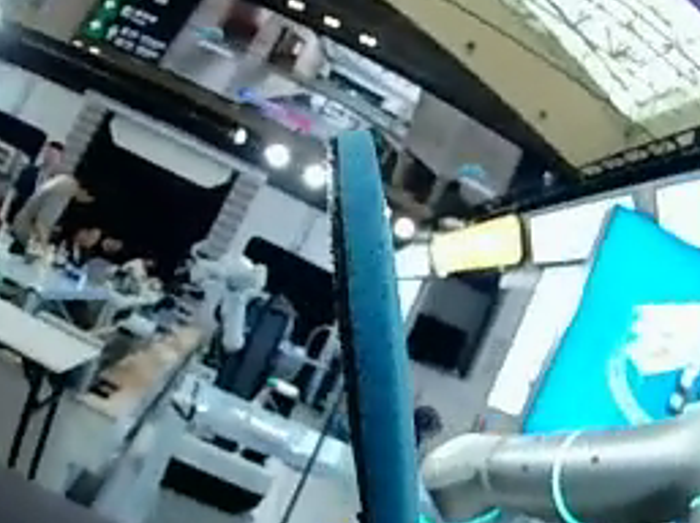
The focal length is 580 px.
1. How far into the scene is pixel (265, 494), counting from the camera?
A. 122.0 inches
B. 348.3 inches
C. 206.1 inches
A
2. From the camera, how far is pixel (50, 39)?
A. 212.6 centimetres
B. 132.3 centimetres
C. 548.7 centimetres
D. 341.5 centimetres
C
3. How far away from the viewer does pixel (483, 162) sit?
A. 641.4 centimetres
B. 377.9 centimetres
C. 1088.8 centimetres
A
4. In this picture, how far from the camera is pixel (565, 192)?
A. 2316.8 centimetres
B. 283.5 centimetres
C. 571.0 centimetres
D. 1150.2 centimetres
C
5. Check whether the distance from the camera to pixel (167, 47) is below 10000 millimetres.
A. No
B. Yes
B
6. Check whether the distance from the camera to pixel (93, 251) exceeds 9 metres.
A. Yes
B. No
B
